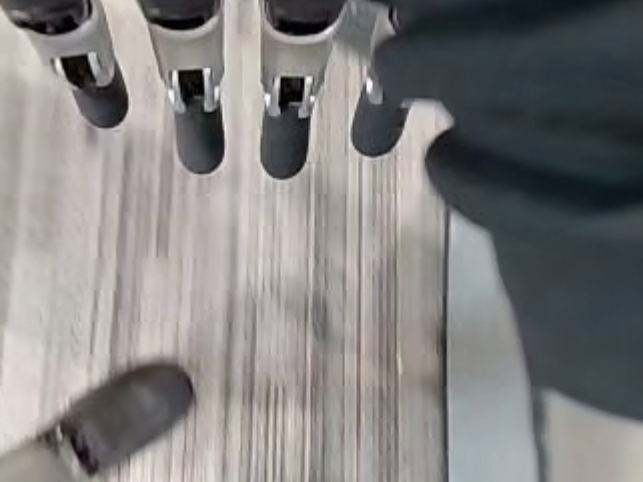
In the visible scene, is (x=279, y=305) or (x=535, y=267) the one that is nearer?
(x=535, y=267)

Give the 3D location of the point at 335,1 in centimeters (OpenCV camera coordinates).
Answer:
(0.2, -3.8, 10.1)

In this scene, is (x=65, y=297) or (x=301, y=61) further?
(x=65, y=297)

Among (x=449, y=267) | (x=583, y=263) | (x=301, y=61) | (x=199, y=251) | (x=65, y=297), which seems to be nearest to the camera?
(x=583, y=263)

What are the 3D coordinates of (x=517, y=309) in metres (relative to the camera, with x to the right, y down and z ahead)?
(0.024, 0.009, 0.081)

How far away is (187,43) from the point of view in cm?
14.0

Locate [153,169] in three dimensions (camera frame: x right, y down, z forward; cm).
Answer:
(-14.8, -6.4, 54.1)

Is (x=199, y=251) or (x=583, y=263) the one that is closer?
(x=583, y=263)

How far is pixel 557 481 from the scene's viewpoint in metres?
0.089

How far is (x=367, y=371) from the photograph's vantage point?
58.1 cm

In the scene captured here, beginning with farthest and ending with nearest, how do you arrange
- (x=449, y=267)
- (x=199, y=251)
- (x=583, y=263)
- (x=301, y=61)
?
(x=449, y=267) → (x=199, y=251) → (x=301, y=61) → (x=583, y=263)

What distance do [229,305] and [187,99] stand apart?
0.396 m

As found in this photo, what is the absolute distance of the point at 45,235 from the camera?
1.630ft

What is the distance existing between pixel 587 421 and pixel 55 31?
115 mm

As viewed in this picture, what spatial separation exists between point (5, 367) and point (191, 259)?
0.569ft

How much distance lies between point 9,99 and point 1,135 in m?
0.033

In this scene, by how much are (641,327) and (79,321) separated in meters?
0.486

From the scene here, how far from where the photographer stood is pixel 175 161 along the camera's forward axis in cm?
55.0

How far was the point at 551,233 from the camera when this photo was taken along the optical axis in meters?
0.069

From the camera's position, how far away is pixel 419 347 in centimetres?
60.6

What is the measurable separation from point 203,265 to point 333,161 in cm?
16.6

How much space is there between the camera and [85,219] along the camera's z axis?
20.14 inches

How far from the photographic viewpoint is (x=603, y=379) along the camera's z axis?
75mm
